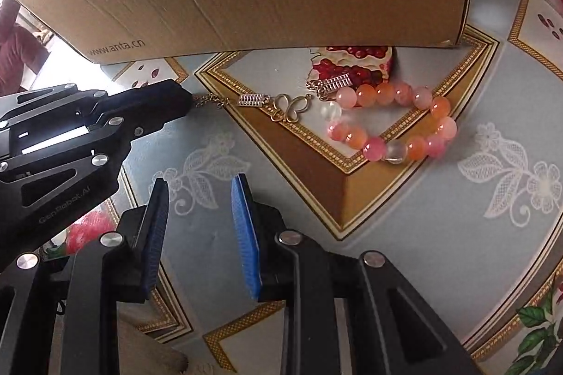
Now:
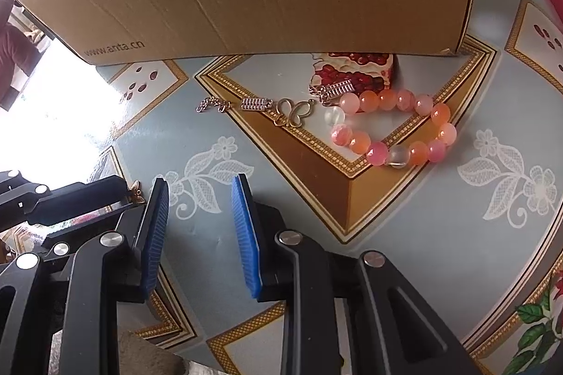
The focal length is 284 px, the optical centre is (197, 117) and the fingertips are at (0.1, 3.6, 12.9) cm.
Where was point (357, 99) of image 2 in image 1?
[354, 94]
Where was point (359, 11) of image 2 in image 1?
[355, 5]
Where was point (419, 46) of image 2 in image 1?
[418, 38]
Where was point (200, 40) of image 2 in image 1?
[198, 38]
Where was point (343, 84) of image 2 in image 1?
[340, 78]
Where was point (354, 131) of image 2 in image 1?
[351, 126]
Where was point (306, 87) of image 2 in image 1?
[304, 82]
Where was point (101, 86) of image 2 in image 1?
[105, 84]
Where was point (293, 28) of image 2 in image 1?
[290, 23]
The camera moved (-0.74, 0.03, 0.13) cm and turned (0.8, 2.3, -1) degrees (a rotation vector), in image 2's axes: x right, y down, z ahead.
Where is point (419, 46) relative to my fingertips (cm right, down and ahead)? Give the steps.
Same point in image 1: (418, 38)
Lens distortion: too large to triangulate
Depth by eye ~ 11.2 cm
Right of the camera ~ 11.6 cm
Down from the camera ~ -3.7 cm
Offset = (right, down, depth) - fingertips = (11.6, -3.7, 11.2) - (0.1, 3.6, 12.9) = (11.5, -7.3, -1.7) cm
Would closing now pinch that exact spot? no
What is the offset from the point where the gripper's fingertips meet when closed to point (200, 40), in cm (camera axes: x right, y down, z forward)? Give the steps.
Same point in image 1: (198, 38)
Lens distortion: small
With the camera's turn undone = (198, 38) rotated by (-0.8, -2.3, 1) degrees = (188, 42)
Shift in x = 188 - 200 = -12 px
Pixels from centre = 188 - 197 = -9 px
Depth = (focal length * move right - pixels from centre * move ahead) / shift = (284 * (-0.74) - (-9) * 0.13) / (-12) = (-210.16 - (-1.17)) / (-12) = -208.99 / (-12) = 17.4 cm
Right of the camera = (x - centre x) * depth / focal length = (200 - 197) * 17.4 / 284 = 0.2 cm
Down from the camera = (y - centre y) * depth / focal length = (40 - 117) * 17.4 / 284 = -4.7 cm
Offset = (right, down, depth) - fingertips = (0.2, -4.7, 17.4) - (0.1, 3.6, 12.9) = (0.1, -8.3, 4.5) cm
Would closing now pinch that exact spot? no
